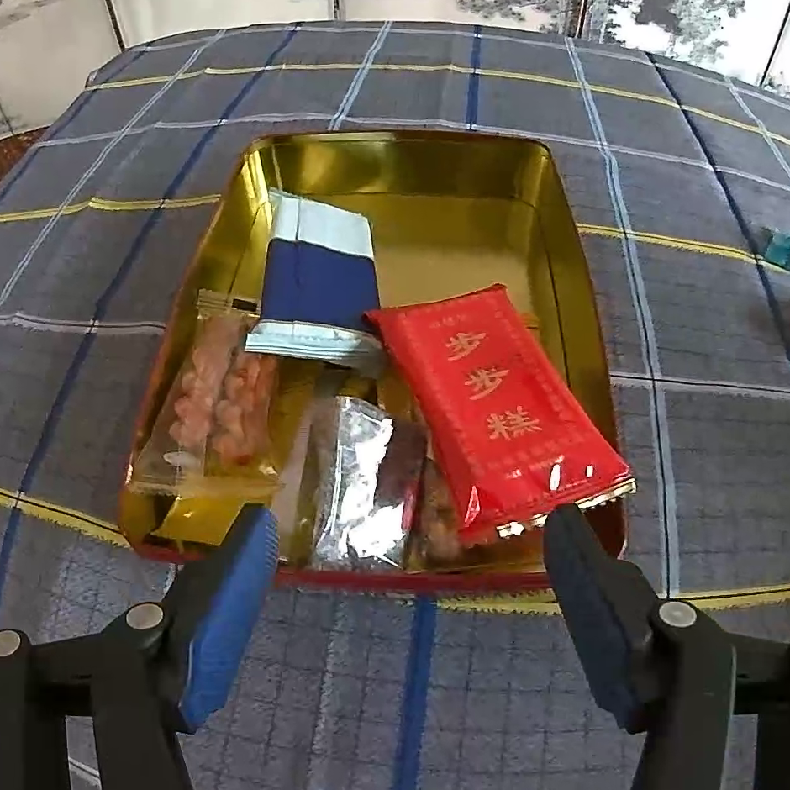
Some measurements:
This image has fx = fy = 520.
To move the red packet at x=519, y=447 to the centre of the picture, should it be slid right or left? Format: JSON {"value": "left"}
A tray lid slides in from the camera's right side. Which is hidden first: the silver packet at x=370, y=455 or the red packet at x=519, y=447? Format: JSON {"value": "the red packet"}
